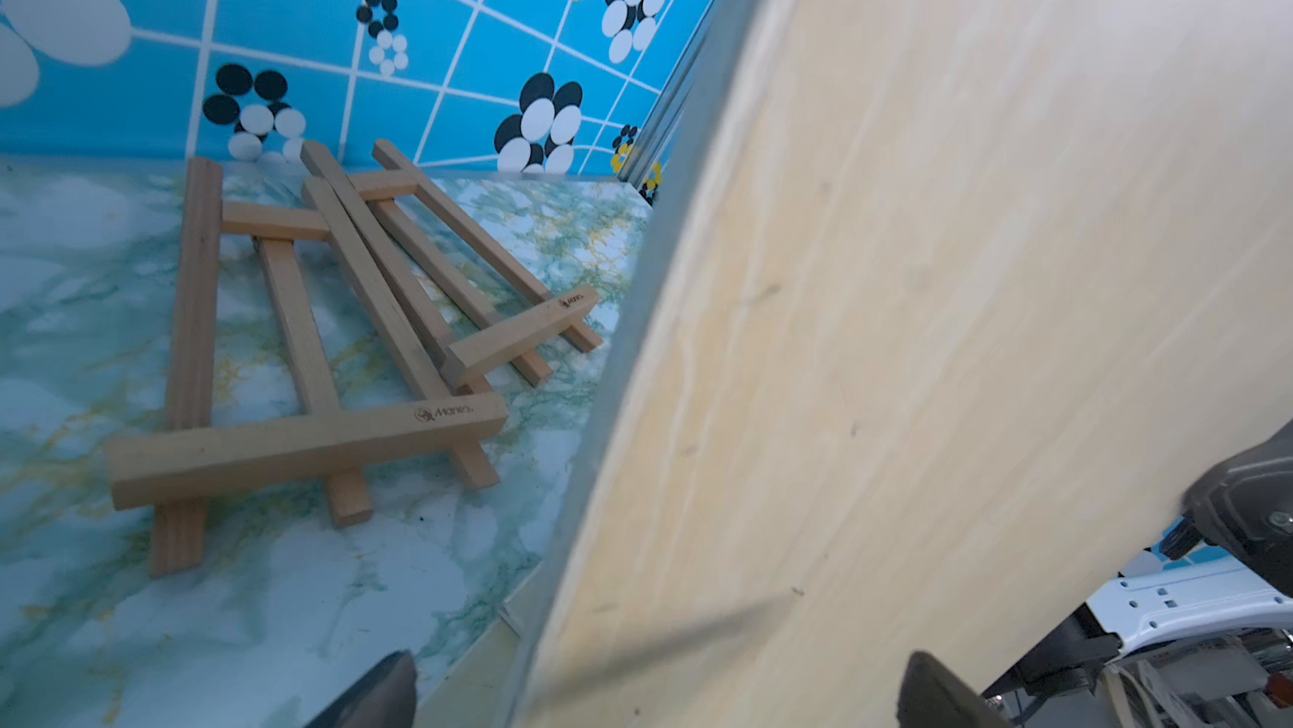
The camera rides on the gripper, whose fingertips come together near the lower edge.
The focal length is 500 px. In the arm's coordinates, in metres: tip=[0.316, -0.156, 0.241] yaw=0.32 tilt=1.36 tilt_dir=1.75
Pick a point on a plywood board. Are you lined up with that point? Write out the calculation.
Plywood board: at (983, 299)
Where the gripper would land, going straight down: (631, 691)
Offset right in the image ≈ 0.012 m
Offset up in the image ≈ 0.030 m
Image right, in the arm's axes = (cos(yaw), sin(yaw)) = (cos(0.32), sin(0.32)) = (0.949, 0.315)
Image up, in the arm's axes = (-sin(yaw), cos(yaw)) = (-0.315, 0.949)
Move = offset right × image right + offset up × image up = 0.012 × (0.949, 0.315) + 0.030 × (-0.315, 0.949) = (0.002, 0.032) m
New position = tip + move = (0.316, -0.156) + (0.002, 0.032) = (0.318, -0.124) m
Length of the move = √(0.002² + 0.032²) = 0.032 m
Lined up (within 0.02 m)? 0.032 ≥ 0.02, so no
